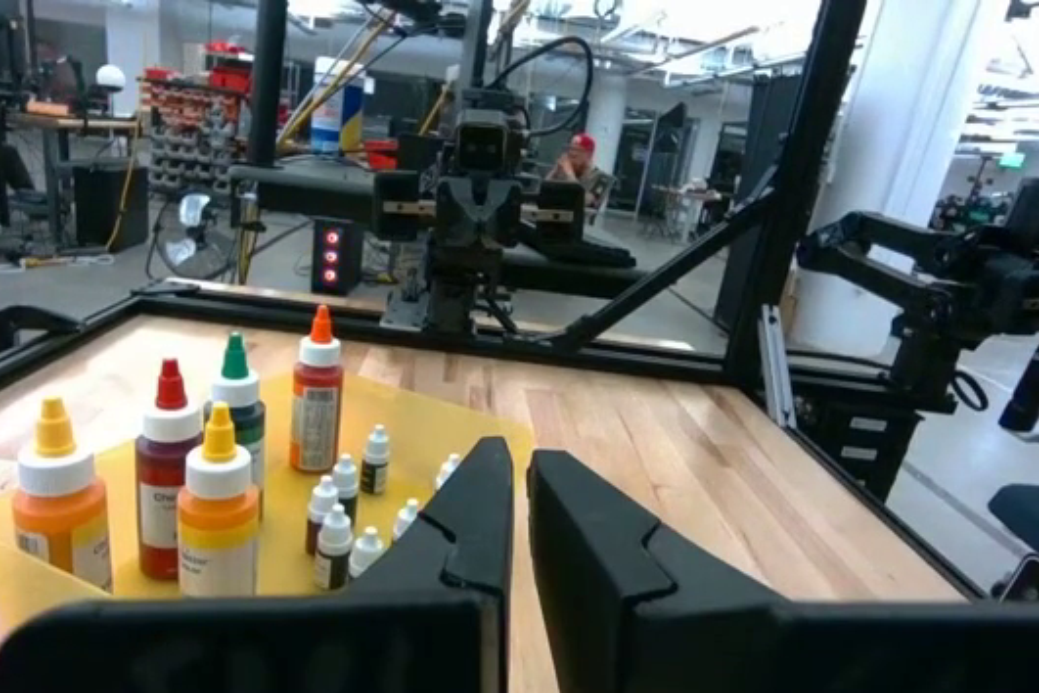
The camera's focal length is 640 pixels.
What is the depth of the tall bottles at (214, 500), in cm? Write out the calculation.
True span ≈ 3.5 cm
Edges: (179, 500), (259, 500)
Apparent span = 259 - 179 = 80 px
Depth = focal length * true span / apparent span = 640 * 3.5 / 80 = 28.0 cm
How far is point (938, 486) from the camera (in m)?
2.000
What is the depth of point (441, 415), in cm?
45.4
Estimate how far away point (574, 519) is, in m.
0.077
